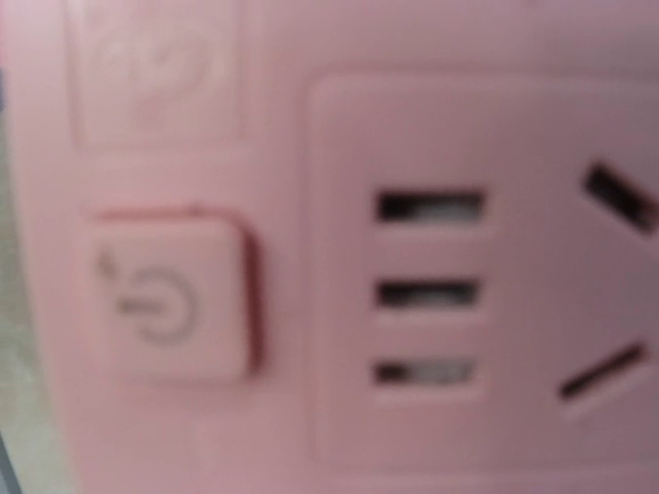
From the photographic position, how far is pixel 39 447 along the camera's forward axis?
0.815 ft

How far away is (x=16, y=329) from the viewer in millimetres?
294

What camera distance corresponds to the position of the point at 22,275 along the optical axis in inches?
12.61
